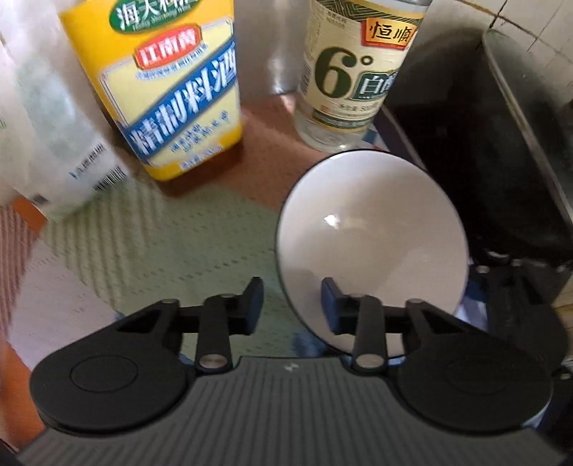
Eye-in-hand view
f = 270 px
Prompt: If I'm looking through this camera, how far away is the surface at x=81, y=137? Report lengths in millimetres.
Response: 131 mm from the camera.

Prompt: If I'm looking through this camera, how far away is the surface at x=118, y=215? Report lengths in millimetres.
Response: 183 mm from the camera.

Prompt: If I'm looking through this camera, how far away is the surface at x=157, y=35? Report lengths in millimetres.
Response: 77 mm from the camera.

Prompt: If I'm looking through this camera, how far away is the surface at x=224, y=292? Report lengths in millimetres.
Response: 176 mm from the camera.

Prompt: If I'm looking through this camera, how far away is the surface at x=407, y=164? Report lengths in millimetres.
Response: 148 mm from the camera.

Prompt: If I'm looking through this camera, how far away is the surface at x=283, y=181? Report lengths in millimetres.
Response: 207 mm from the camera.

